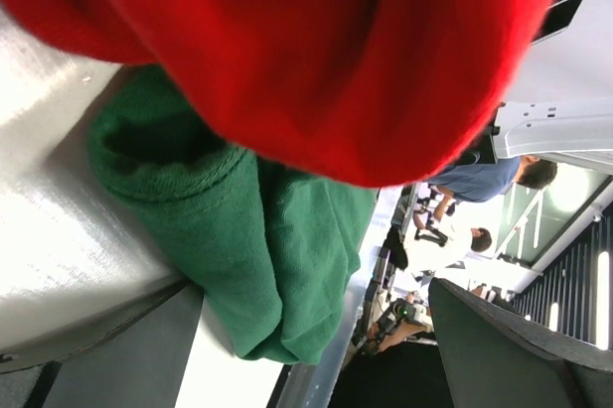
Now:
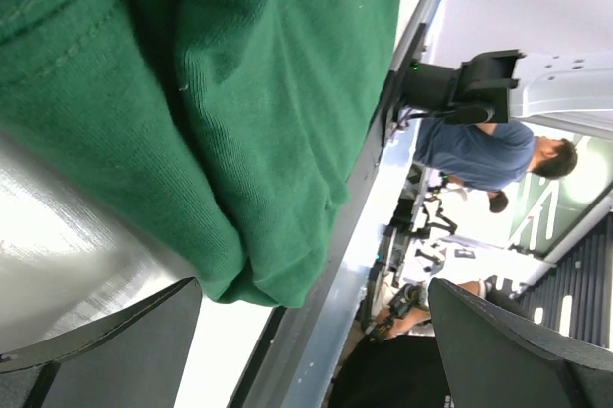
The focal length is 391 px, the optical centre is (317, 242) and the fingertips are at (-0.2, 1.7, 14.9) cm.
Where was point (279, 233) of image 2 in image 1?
[311, 300]
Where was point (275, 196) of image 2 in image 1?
[314, 270]
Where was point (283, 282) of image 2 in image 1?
[306, 341]
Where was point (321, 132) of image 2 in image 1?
[341, 212]
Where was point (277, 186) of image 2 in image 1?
[315, 262]
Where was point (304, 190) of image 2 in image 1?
[331, 262]
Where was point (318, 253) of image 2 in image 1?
[336, 315]
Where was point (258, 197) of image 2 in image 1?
[304, 273]
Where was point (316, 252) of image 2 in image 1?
[335, 315]
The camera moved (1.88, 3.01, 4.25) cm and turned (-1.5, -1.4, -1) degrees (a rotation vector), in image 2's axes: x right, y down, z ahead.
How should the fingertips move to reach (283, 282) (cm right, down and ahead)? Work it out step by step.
In image 1: (306, 341)
Lens distortion: small
Without the rotation = (306, 341) rotated by (1.5, 1.4, 1) degrees = (314, 330)
Shift in y = 330 - 282 = 48 px
Pixels from centre = 330 - 242 = 88 px
Depth = (focal length * move down - pixels from centre * move ahead) / shift = (391 * 3.01 - 88 * 4.25) / 48 = (1176.91 - 374) / 48 = 802.91 / 48 = 16.7 cm
Right of the camera = (x - centre x) * depth / focal length = (283 - 317) * 16.7 / 391 = -1.5 cm
Down from the camera = (y - centre y) * depth / focal length = (282 - 242) * 16.7 / 391 = 1.7 cm
Offset = (right, down, depth) - fingertips = (-1.5, 1.7, 16.7) - (-0.2, 1.7, 14.9) = (-1.3, 0.0, 1.8) cm
Between the fingers? maybe
